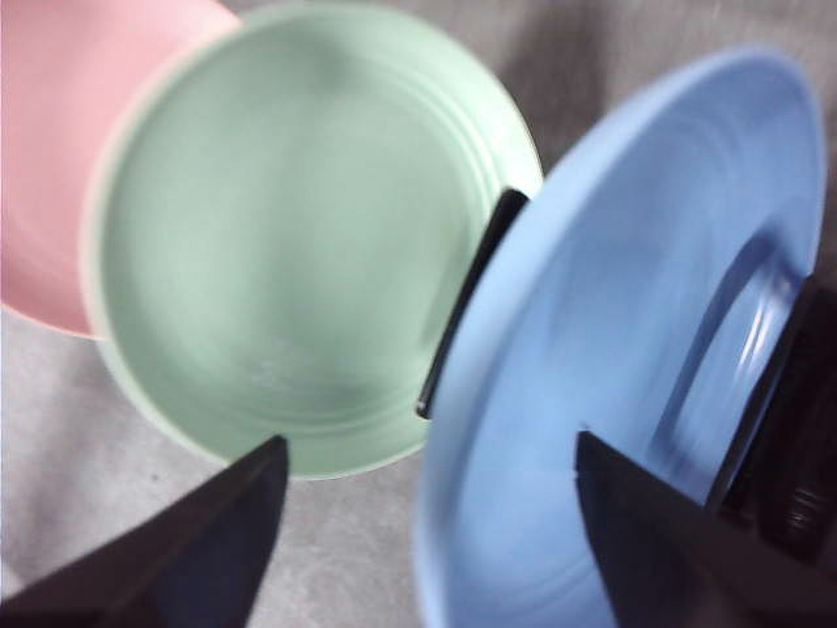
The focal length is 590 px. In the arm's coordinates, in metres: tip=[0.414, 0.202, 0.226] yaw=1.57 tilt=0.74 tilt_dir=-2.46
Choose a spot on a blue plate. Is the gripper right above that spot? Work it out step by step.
Blue plate: at (629, 308)
Going straight down, the gripper lands at: (473, 450)
Offset right in the image ≈ 0.027 m
Offset up in the image ≈ 0.041 m
Image right, in the arm's axes = (cos(yaw), sin(yaw)) = (cos(1.57), sin(1.57)) = (0.001, 1.000)
Image up, in the arm's axes = (-sin(yaw), cos(yaw)) = (-1.000, 0.001)
Move = offset right × image right + offset up × image up = 0.027 × (0.001, 1.000) + 0.041 × (-1.000, 0.001) = (-0.041, 0.027) m
New position = tip + move = (0.414, 0.202) + (-0.041, 0.027) = (0.373, 0.229) m
Length of the move = √((-0.041)² + 0.027²) = 0.049 m
Lined up (within 0.02 m)? 0.049 ≥ 0.02, so no
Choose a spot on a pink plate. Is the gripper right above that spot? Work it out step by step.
Pink plate: at (80, 58)
Going straight down, the gripper lands at: (473, 450)
Offset right in the image ≈ -0.261 m
Offset up in the image ≈ 0.206 m
Image right, in the arm's axes = (cos(yaw), sin(yaw)) = (cos(1.57), sin(1.57)) = (0.001, 1.000)
Image up, in the arm's axes = (-sin(yaw), cos(yaw)) = (-1.000, 0.001)
Move = offset right × image right + offset up × image up = -0.261 × (0.001, 1.000) + 0.206 × (-1.000, 0.001) = (-0.206, -0.261) m
New position = tip + move = (0.414, 0.202) + (-0.206, -0.261) = (0.208, -0.059) m
Length of the move = √((-0.206)² + (-0.261)²) = 0.333 m
Lined up (within 0.02 m)? 0.333 ≥ 0.02, so no
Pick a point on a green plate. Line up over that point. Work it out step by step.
Green plate: at (294, 196)
Going straight down, the gripper lands at: (473, 450)
Offset right in the image ≈ -0.111 m
Offset up in the image ≈ 0.102 m
Image right, in the arm's axes = (cos(yaw), sin(yaw)) = (cos(1.57), sin(1.57)) = (0.001, 1.000)
Image up, in the arm's axes = (-sin(yaw), cos(yaw)) = (-1.000, 0.001)
Move = offset right × image right + offset up × image up = -0.111 × (0.001, 1.000) + 0.102 × (-1.000, 0.001) = (-0.102, -0.111) m
New position = tip + move = (0.414, 0.202) + (-0.102, -0.111) = (0.312, 0.091) m
Length of the move = √((-0.102)² + (-0.111)²) = 0.151 m
Lined up to begin with (within 0.02 m)? 0.151 ≥ 0.02, so no
